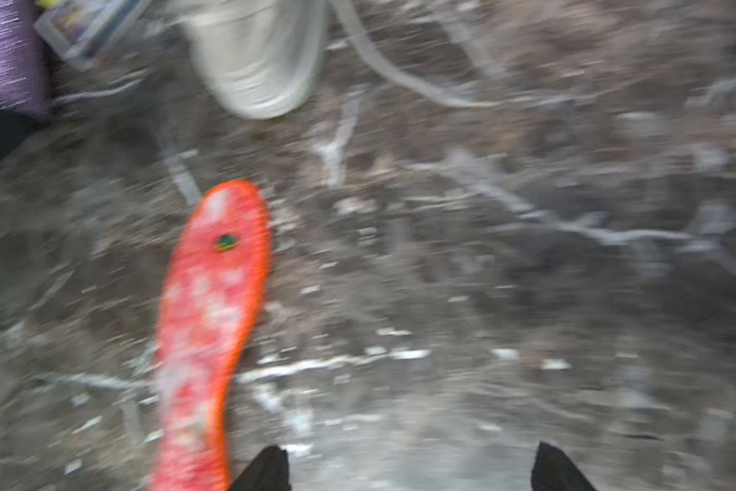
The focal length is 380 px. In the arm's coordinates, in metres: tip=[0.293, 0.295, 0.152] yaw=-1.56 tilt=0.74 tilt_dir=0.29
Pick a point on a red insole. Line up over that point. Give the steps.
Red insole: at (211, 297)
Where the gripper would land: (464, 395)
Offset right in the image ≈ -0.167 m
Offset up in the image ≈ 0.055 m
Image right, in the arm's axes = (cos(yaw), sin(yaw)) = (cos(-1.56), sin(-1.56)) = (0.011, -1.000)
Image up, in the arm's axes = (-sin(yaw), cos(yaw)) = (1.000, 0.011)
Move = offset right × image right + offset up × image up = -0.167 × (0.011, -1.000) + 0.055 × (1.000, 0.011) = (0.053, 0.168) m
New position = tip + move = (0.293, 0.295) + (0.053, 0.168) = (0.346, 0.463) m
Distance to move = √(0.053² + 0.168²) = 0.176 m
Lined up before the move (within 0.02 m)? 0.176 ≥ 0.02, so no
